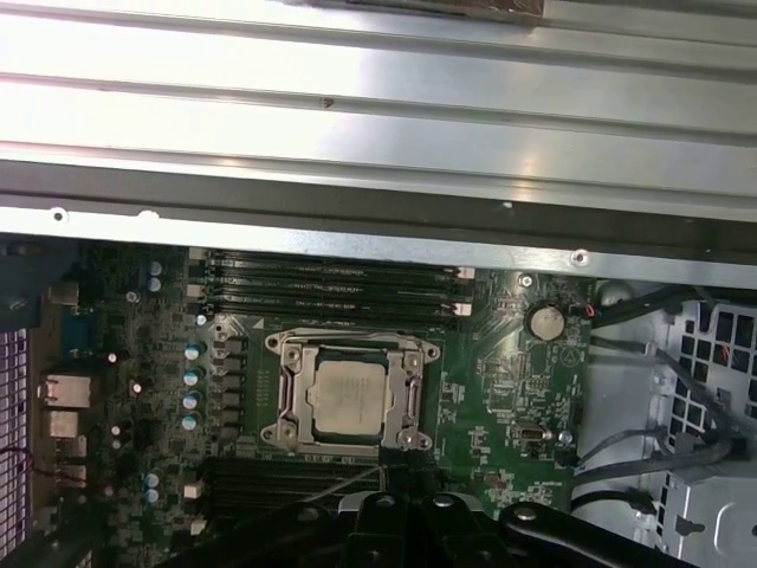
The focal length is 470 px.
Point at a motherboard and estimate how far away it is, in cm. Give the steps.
Pixel: (258, 379)
Edges: (87, 402), (576, 436)
Size in the image = √((576 - 87)² + (436 - 402)²) = 490 px
Real size ≈ 28.6 cm
Depth = focal length × real size / size in the image = 470 × 28.6 / 490 = 27.4 cm
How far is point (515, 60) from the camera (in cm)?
29.6
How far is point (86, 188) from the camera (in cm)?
12.1
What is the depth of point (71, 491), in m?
0.267
